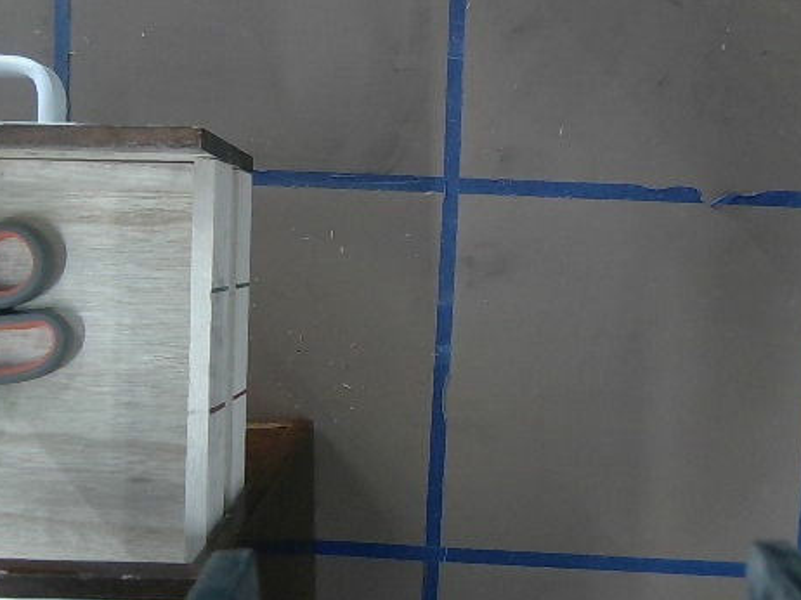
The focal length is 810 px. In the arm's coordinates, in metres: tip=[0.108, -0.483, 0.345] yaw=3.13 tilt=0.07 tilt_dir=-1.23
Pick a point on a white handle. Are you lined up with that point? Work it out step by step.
White handle: pixel (58, 94)
Where the gripper would land: (474, 344)
Offset right in the picture ≈ -0.186 m
Offset up in the picture ≈ 0.134 m
Picture right, in the arm's axes = (cos(yaw), sin(yaw)) = (cos(3.13), sin(3.13)) = (-1.000, 0.012)
Picture up, in the arm's axes = (-sin(yaw), cos(yaw)) = (-0.012, -1.000)
Move = offset right · picture right + offset up · picture up = -0.186 · (-1.000, 0.012) + 0.134 · (-0.012, -1.000) = (0.184, -0.136) m
Target = tip + move = (0.108, -0.483) + (0.184, -0.136) = (0.292, -0.619) m
Distance to move = √(0.184² + (-0.136)²) = 0.229 m
Lined up (within 0.02 m)? 0.229 ≥ 0.02, so no
